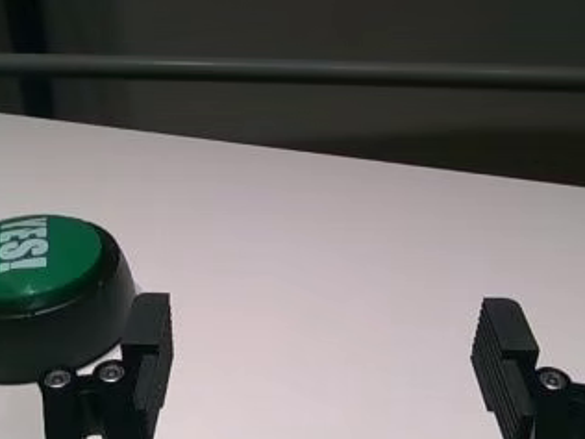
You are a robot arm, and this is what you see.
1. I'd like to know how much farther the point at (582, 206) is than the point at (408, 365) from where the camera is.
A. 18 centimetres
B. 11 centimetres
B
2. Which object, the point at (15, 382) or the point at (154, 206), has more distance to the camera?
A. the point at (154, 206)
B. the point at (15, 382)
A
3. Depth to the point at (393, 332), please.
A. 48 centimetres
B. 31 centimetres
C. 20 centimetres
B
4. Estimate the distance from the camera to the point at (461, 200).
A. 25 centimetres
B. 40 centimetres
B
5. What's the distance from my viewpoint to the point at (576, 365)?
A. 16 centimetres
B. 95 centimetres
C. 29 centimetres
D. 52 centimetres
C
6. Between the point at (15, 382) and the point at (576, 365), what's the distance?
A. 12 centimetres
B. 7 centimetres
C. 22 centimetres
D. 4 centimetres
C
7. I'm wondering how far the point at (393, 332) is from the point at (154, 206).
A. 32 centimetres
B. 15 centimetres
B
